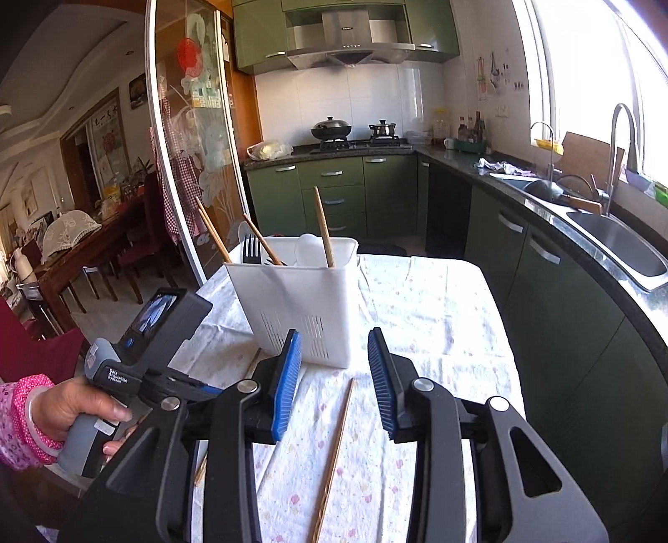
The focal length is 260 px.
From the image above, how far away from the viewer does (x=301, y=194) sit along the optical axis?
186.2 centimetres

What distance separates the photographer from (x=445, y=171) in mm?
1160

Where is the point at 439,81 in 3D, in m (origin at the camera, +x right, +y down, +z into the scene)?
(0.980, -1.775, 1.700)

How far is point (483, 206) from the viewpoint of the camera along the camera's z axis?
2.682 ft

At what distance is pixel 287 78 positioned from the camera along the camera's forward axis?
1.778m

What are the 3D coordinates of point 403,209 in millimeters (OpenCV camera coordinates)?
(553, -512, 1888)

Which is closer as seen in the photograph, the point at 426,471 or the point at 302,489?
the point at 426,471

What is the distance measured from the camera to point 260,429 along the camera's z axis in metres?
0.064

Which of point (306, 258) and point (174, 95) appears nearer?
point (306, 258)

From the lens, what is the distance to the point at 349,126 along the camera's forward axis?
1761 mm

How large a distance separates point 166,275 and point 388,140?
2.049m

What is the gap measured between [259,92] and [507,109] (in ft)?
6.656

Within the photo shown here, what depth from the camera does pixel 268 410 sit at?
7.2cm

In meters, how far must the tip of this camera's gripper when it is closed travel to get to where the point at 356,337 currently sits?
0.206

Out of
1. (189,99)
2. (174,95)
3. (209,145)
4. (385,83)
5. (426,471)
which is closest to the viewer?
(426,471)

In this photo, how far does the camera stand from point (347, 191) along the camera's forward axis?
1837 mm

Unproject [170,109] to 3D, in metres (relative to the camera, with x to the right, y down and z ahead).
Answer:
(-0.787, -0.810, 0.871)

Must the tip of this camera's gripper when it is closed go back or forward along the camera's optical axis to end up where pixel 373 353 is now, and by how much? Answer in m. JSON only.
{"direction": "back", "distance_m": 0.022}

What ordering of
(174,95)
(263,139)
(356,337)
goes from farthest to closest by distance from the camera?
(263,139)
(174,95)
(356,337)

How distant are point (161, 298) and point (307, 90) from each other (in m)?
2.336

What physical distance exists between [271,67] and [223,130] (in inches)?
32.14

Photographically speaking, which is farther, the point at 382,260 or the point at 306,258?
the point at 382,260

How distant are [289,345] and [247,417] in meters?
0.041

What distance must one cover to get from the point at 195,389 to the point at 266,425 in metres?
0.141

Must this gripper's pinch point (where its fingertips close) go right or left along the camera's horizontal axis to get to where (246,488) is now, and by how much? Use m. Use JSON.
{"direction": "left", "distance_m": 0.021}

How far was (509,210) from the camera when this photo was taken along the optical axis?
0.641m

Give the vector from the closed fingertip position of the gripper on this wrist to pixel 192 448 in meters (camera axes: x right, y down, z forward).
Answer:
(-0.045, 0.018, -0.070)
